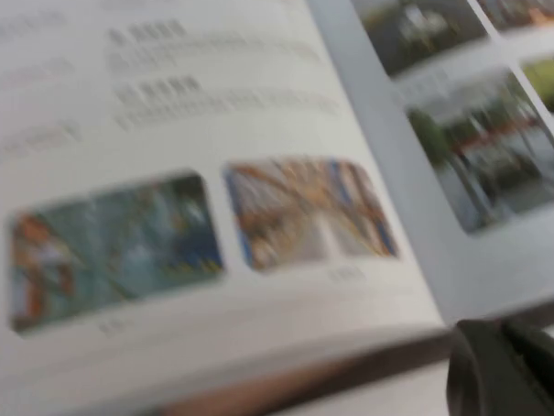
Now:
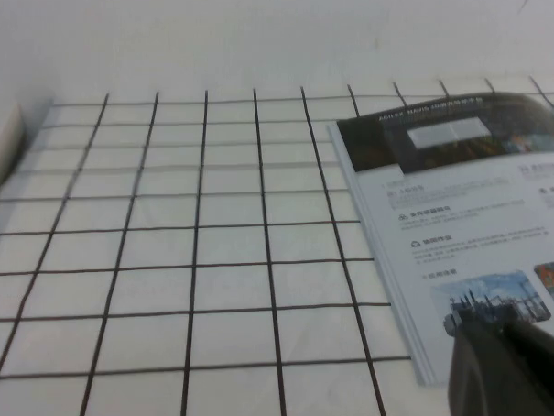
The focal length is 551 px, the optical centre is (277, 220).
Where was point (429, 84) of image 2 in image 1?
out of view
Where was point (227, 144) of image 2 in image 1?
out of view
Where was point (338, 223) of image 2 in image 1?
out of view
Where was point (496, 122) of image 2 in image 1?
out of view
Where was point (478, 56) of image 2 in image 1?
out of view
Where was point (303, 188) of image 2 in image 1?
out of view
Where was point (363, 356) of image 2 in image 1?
out of view
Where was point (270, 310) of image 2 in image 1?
out of view
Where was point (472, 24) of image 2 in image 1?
out of view
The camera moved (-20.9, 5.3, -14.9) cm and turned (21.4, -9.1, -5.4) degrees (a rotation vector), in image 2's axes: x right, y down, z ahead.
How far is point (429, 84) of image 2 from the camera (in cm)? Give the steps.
Match in image 1: out of view, so can't triangulate
Depth by eye ≈ 60.0 cm
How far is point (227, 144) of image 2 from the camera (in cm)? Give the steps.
Match in image 1: out of view, so can't triangulate
Depth by eye ≈ 50.3 cm
